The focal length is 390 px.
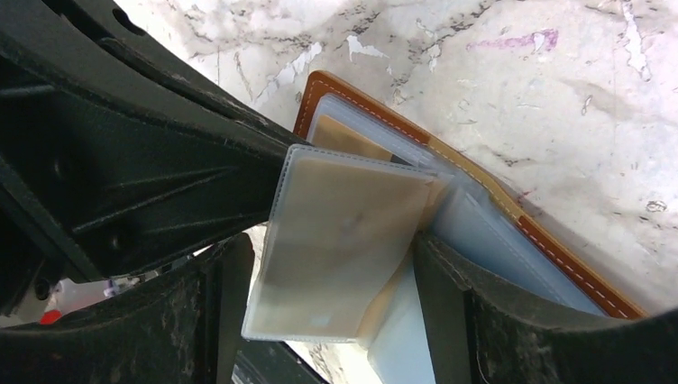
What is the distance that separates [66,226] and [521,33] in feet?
0.454

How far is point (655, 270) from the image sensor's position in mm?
105

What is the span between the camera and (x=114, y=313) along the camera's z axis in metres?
0.074

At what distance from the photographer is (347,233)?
0.131 m

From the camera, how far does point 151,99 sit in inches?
3.90

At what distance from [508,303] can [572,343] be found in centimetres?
3.4

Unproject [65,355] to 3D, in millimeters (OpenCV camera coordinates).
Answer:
(-36, 22, 52)

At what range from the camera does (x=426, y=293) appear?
0.126 meters

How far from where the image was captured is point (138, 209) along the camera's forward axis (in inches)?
4.49

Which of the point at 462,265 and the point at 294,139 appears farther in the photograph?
the point at 294,139

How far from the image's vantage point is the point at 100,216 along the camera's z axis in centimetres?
11.0

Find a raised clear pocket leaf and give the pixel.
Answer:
(322, 269)

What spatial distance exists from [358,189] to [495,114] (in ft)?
0.163

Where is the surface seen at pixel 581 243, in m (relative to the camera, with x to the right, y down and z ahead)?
(0.073, 0.016, 0.115)

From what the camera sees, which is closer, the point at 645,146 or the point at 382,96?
the point at 645,146

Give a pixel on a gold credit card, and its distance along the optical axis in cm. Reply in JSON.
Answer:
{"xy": [358, 205], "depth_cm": 12.7}

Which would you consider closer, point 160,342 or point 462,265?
point 160,342

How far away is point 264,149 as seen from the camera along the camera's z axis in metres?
0.117
